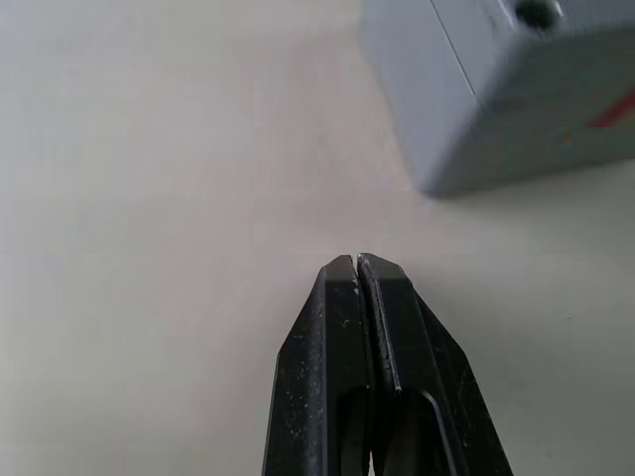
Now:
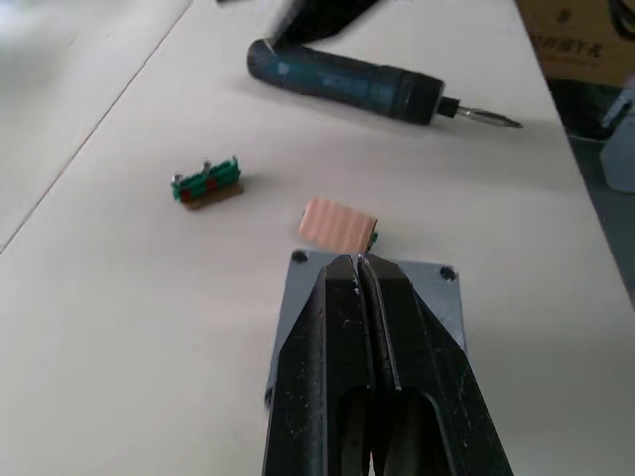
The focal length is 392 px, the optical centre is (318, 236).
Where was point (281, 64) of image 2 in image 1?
out of view
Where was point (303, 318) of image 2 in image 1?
on the gripper
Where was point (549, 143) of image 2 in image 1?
out of view
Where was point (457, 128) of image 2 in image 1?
out of view
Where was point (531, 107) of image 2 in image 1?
out of view
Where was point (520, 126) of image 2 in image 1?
out of view
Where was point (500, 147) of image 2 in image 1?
out of view
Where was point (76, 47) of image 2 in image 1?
out of view
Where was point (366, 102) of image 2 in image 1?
out of view
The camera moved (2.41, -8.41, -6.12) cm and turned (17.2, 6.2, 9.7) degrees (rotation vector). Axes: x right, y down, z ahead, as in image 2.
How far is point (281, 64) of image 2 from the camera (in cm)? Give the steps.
In image 1: out of view, so can't triangulate
Estimated depth: about 32.8 cm
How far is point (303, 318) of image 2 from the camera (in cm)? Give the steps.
In image 1: it moves with the camera, so can't triangulate
Estimated depth: about 7.1 cm
